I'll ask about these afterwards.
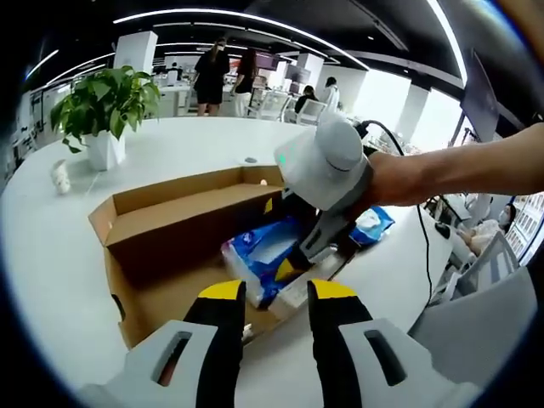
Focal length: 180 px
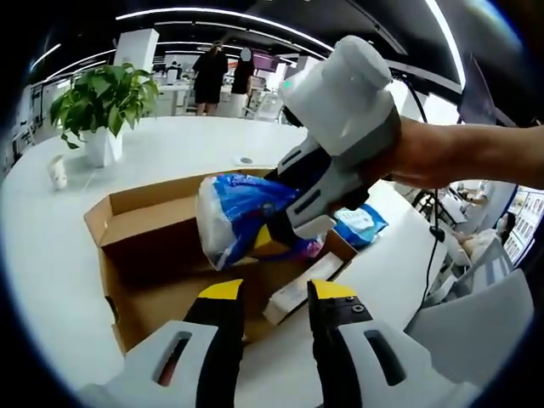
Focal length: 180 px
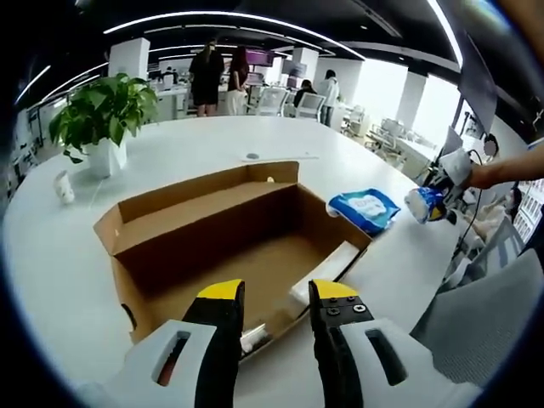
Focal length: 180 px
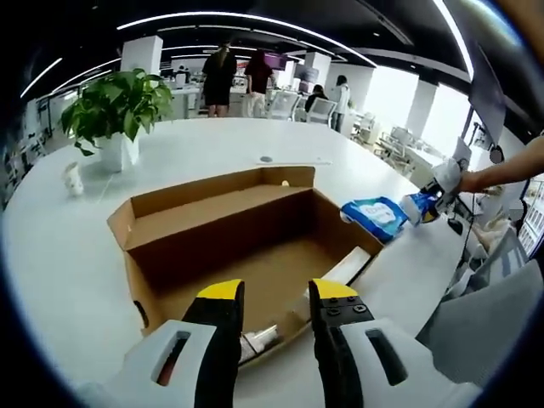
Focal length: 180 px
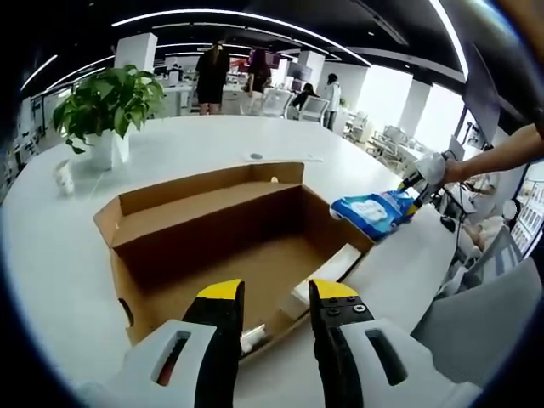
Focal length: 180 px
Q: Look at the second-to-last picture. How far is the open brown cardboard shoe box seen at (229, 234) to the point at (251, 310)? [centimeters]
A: 10.9 cm
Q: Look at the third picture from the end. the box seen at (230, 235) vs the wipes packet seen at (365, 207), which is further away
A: the wipes packet
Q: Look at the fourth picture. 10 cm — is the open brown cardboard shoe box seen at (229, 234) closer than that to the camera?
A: no
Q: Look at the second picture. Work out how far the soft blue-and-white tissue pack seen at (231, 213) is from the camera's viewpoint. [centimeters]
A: 14.0 cm
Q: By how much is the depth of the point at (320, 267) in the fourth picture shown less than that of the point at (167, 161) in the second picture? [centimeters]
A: 16.1 cm
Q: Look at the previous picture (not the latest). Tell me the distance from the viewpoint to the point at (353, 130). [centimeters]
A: 427.1 cm
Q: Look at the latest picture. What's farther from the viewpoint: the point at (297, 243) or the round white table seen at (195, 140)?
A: the round white table seen at (195, 140)
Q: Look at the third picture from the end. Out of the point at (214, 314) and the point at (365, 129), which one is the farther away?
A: the point at (365, 129)
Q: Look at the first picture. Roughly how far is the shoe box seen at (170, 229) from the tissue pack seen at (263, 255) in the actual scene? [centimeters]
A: 12.2 cm
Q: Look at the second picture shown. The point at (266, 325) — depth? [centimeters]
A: 19.7 cm
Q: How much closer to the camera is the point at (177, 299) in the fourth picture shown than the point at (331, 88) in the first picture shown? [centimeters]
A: 287.1 cm
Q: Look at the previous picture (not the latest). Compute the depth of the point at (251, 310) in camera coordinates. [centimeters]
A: 20.4 cm
